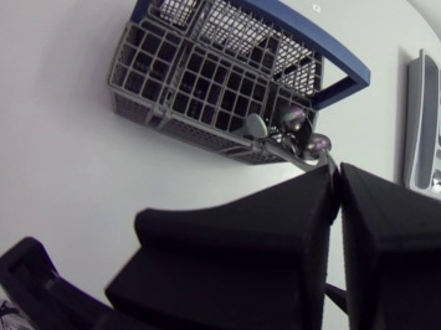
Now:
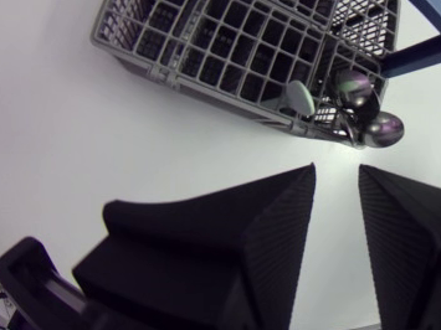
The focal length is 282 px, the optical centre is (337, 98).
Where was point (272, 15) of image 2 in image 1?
[233, 69]
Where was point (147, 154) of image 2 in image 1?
[133, 182]
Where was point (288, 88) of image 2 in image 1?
[247, 120]
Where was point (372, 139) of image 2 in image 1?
[309, 155]
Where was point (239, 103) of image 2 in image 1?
[214, 131]
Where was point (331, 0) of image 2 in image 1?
[272, 55]
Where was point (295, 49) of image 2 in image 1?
[249, 92]
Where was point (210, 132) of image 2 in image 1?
[183, 163]
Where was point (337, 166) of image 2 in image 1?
hidden
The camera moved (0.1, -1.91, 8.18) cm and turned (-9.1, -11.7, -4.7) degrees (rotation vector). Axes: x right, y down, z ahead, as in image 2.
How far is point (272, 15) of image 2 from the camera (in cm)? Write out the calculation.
Match in image 1: (233, 69)
Lens distortion: too large to triangulate
Depth ≈ 18.8 cm
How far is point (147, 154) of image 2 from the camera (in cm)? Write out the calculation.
Match in image 1: (133, 182)
Lens distortion: too large to triangulate
Depth ≈ 22.8 cm
